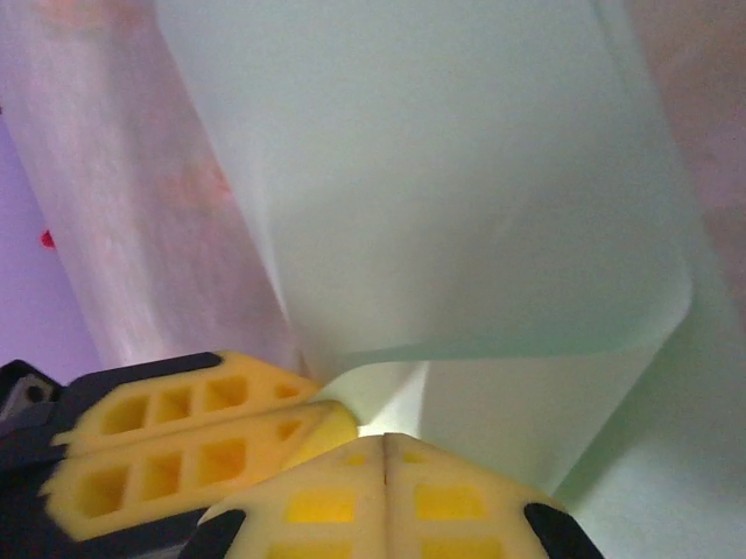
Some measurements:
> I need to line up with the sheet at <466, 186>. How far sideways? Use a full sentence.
The off-center distance of the sheet at <466, 186> from the gripper centerline is 0.012m to the right.
